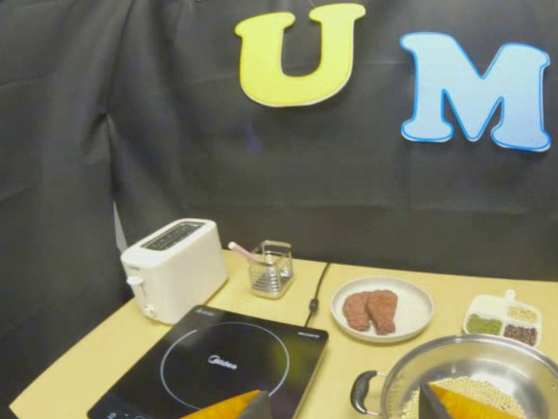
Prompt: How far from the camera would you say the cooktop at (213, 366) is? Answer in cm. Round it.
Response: approx. 42 centimetres

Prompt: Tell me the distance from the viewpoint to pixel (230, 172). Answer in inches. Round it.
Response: approx. 35 inches

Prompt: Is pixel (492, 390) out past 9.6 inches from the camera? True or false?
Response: true

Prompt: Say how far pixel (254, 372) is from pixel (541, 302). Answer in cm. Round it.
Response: approx. 66 centimetres

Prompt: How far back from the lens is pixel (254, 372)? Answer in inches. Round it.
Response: approx. 16 inches

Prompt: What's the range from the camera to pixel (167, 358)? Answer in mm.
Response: approx. 436 millimetres

